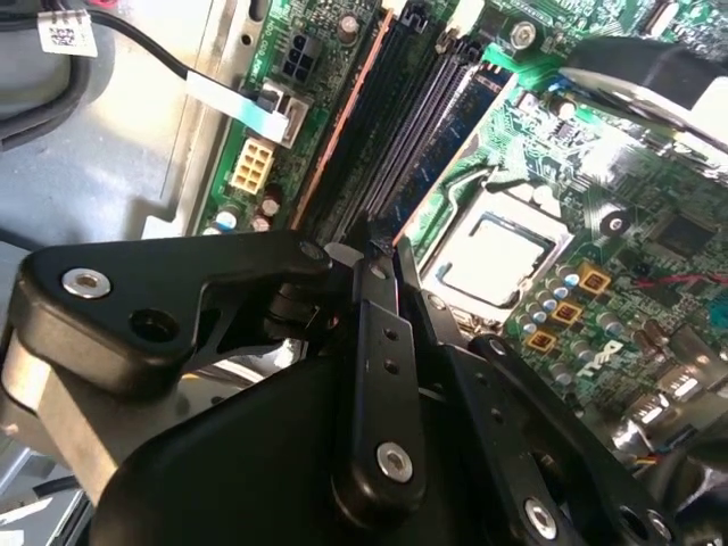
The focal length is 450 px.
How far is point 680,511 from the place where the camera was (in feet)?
0.575

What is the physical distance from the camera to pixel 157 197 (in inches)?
7.80

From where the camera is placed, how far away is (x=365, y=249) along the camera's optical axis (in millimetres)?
141

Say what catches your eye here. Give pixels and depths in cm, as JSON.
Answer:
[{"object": "CPU socket", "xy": [502, 255], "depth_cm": 18.9}]

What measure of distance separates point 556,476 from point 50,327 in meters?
0.094

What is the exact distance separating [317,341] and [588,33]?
13.6cm

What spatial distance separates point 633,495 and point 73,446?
0.094 meters

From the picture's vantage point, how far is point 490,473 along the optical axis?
0.069 metres

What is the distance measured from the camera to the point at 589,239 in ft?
0.622

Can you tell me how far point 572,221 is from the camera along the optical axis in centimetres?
18.5

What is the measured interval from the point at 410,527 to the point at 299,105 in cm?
13.5

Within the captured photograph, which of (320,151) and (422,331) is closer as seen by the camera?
(422,331)

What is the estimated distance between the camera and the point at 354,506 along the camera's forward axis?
0.059 m

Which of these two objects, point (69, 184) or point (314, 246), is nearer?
point (314, 246)

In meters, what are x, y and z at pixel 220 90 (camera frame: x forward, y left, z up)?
(0.145, 0.046, 0.059)

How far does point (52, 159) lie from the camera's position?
19.0 cm

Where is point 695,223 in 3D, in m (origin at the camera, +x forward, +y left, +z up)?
(0.185, -0.139, 0.020)

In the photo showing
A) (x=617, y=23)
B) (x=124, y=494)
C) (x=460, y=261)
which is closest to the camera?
(x=124, y=494)
